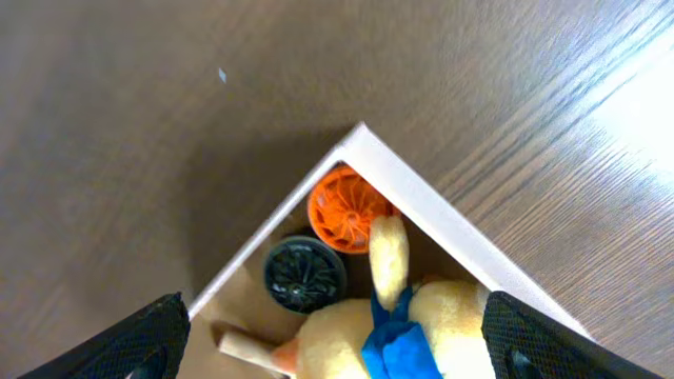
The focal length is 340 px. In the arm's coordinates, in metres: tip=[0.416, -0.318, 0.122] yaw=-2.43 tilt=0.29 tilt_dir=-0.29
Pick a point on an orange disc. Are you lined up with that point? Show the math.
Orange disc: at (348, 203)
Going straight down, the gripper lands at: (364, 215)
Error right in the picture ≈ -0.010 m
Error up in the picture ≈ 0.006 m
Picture right, in the arm's axes = (cos(yaw), sin(yaw)) = (cos(-2.43), sin(-2.43)) = (-0.757, -0.653)
Picture up, in the arm's axes = (-sin(yaw), cos(yaw)) = (0.653, -0.757)
Move = error right × picture right + error up × picture up = -0.010 × (-0.757, -0.653) + 0.006 × (0.653, -0.757) = (0.011, 0.002) m
New position = tip + move = (0.416, -0.318) + (0.011, 0.002) = (0.427, -0.316) m
Distance to move = √(0.011² + 0.002²) = 0.011 m
Lined up (within 0.02 m)? 0.011 < 0.02, so yes
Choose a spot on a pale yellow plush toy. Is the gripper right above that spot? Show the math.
Pale yellow plush toy: at (319, 356)
Going straight down, the gripper lands at: (364, 215)
Error right in the picture ≈ -0.018 m
Error up in the picture ≈ -0.067 m
Picture right, in the arm's axes = (cos(yaw), sin(yaw)) = (cos(-2.43), sin(-2.43)) = (-0.757, -0.653)
Picture up, in the arm's axes = (-sin(yaw), cos(yaw)) = (0.653, -0.757)
Move = error right × picture right + error up × picture up = -0.018 × (-0.757, -0.653) + (-0.067) × (0.653, -0.757) = (-0.030, 0.062) m
New position = tip + move = (0.416, -0.318) + (-0.030, 0.062) = (0.386, -0.256) m
Distance to move = √((-0.030)² + 0.062²) = 0.069 m
Lined up (within 0.02 m)? 0.069 ≥ 0.02, so no
